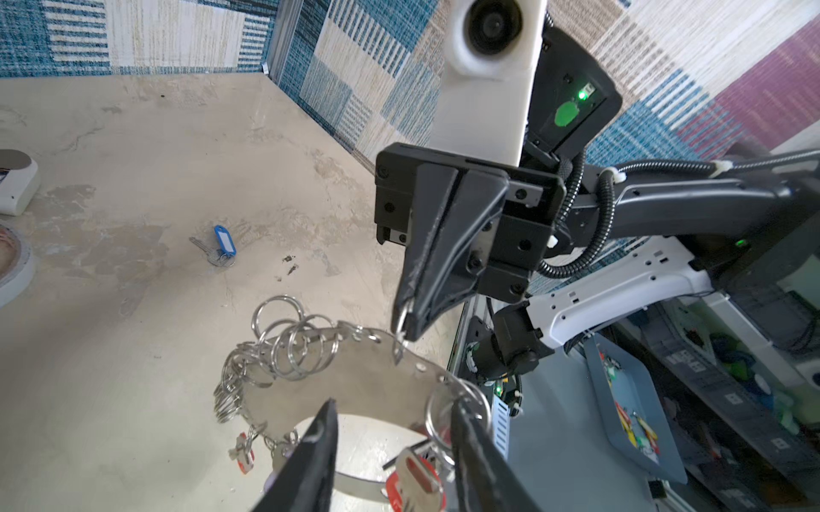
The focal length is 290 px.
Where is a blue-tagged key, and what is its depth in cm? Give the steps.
Position in the image: (226, 242)
Edge pixels: (219, 225), (231, 256)
Apparent span = √((231 - 219)² + (256 - 225)²) = 33 px
Physical span ≈ 4.6 cm
Depth = focal length · physical span / apparent span = 290 · 4.6 / 33 = 40.4 cm
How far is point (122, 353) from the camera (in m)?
0.277
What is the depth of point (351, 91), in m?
0.725
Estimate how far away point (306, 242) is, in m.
0.483
